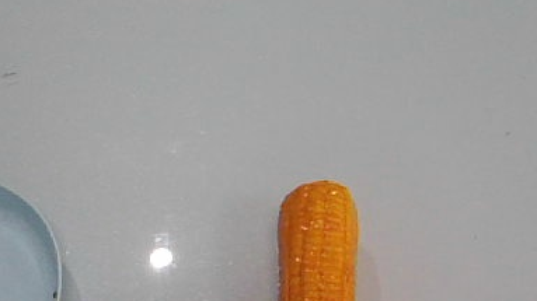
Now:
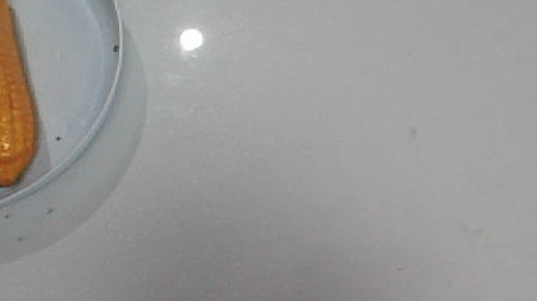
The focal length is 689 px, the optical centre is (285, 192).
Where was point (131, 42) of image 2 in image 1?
[70, 283]
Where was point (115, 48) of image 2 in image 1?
[54, 294]
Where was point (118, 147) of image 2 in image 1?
out of view
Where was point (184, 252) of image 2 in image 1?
out of view
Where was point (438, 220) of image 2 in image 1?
out of view
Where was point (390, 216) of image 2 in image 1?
out of view
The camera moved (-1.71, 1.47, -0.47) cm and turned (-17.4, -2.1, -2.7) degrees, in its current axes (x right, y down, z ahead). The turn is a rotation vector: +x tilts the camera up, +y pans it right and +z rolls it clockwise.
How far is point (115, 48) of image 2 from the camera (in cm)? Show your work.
Match in image 1: (54, 294)
Lens distortion: small
With the camera's turn undone = (54, 294) rotated by (17.4, 2.1, 2.7) degrees = (82, 73)
Disparity in x = 82 - 115 = -33 px
Pixels from centre = 82 - 285 = -203 px
Depth = (focal length * move right - pixels from centre * move ahead) / disparity = (689 * (-1.71) - (-203) * (-0.47)) / (-33) = (-1178.19 - 95.41) / (-33) = -1273.6 / (-33) = 38.6 cm
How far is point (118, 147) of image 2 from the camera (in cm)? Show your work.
Match in image 1: out of view, so can't triangulate
Depth by eye ~ 38.1 cm
